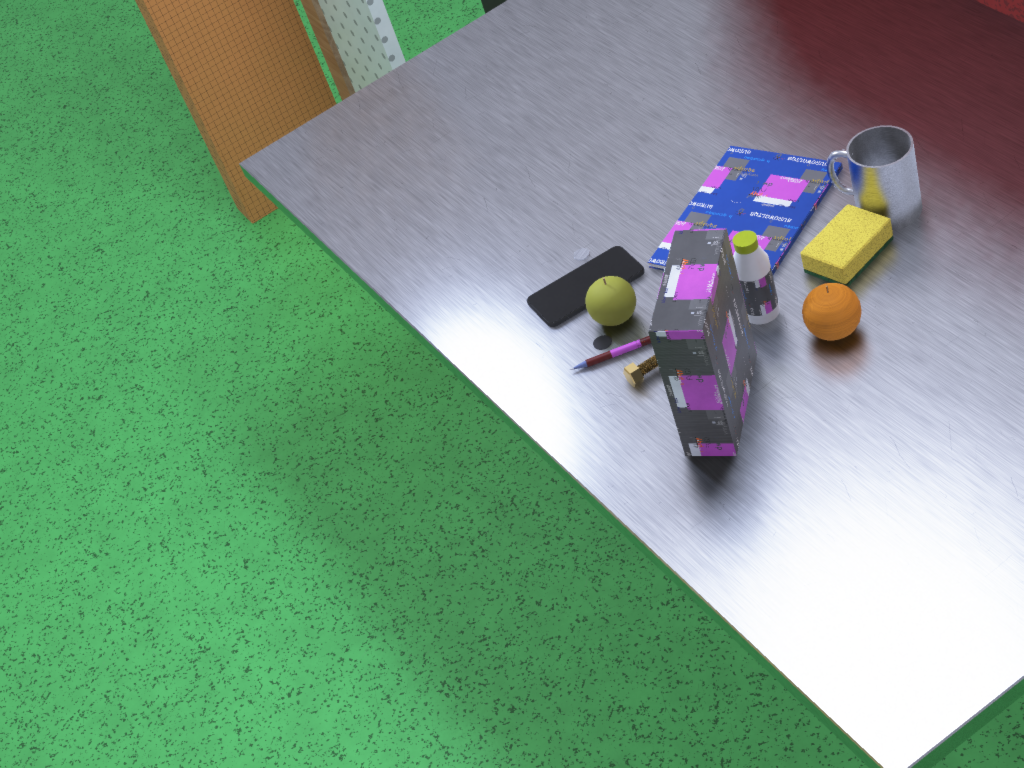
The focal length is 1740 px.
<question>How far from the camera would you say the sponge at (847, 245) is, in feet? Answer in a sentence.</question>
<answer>The photo places the sponge at (847, 245) at a depth of 7.2 feet.</answer>
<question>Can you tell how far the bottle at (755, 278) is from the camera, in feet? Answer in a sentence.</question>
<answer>The bottle at (755, 278) lies at roughly 7.0 feet from the camera.</answer>
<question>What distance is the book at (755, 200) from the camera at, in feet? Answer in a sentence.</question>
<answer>The z-distance from the camera to the book at (755, 200) is 7.7 feet.</answer>
